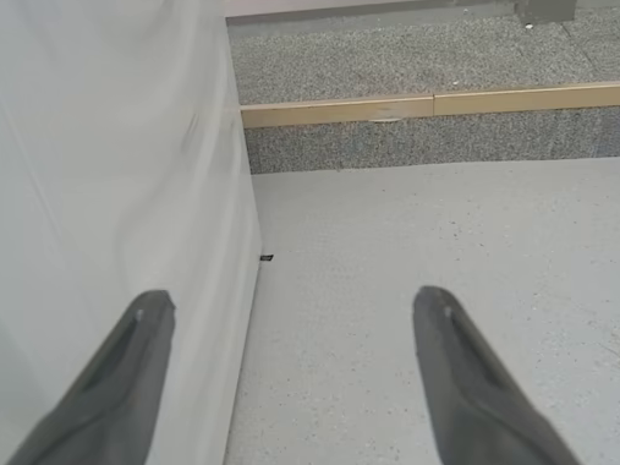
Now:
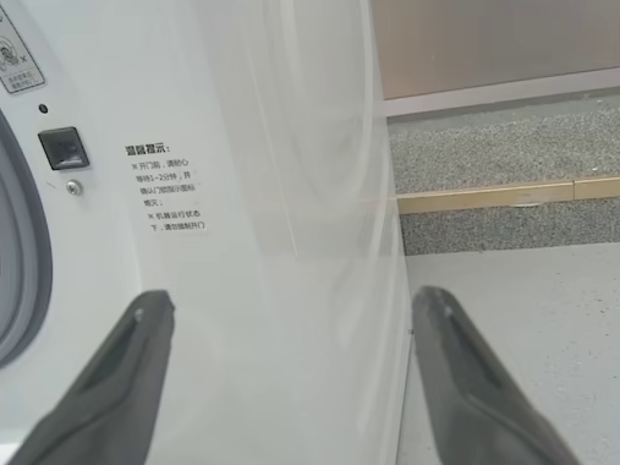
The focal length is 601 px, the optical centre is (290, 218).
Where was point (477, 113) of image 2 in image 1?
[341, 18]
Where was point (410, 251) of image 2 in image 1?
[262, 169]
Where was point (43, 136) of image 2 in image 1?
out of view
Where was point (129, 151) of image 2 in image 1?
out of view
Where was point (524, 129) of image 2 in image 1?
[388, 38]
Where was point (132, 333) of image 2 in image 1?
on the gripper
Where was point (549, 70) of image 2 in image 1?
out of view
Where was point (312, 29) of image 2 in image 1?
out of view
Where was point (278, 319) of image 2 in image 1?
out of view
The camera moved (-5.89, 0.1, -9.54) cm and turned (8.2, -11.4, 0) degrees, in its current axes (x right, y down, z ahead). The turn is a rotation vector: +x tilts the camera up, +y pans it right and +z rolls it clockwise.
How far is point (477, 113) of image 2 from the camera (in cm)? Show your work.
Match in image 1: (341, 18)
Lens distortion: small
Corrected for the turn = (341, 18) rotated by (-8.2, 11.4, 0) degrees = (461, 105)
Parallax in x = 461 - 477 = -16 px
Pixels from centre = 461 - 290 = 171 px
Depth = (focal length * move right - pixels from centre * move ahead) / parallax = (601 * (-5.89) - 171 * (-9.54)) / (-16) = (-3539.89 - (-1631.34)) / (-16) = -1908.55 / (-16) = 119.3 cm
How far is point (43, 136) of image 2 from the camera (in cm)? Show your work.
Match in image 1: out of view, so can't triangulate
Depth ~ 32.2 cm
